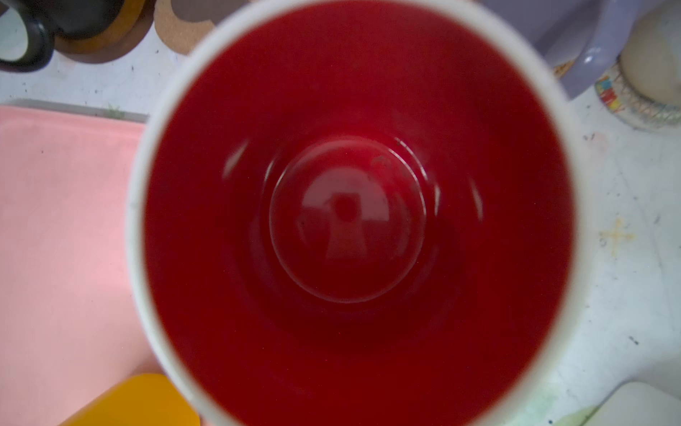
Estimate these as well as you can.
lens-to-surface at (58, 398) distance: 0.186 m
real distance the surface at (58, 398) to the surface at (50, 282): 0.089 m
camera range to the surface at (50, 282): 0.188 m
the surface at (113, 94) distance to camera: 0.192 m
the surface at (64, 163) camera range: 0.189 m
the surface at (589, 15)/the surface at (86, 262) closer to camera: the surface at (589, 15)
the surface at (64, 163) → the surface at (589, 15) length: 0.350 m
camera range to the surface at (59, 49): 0.185 m
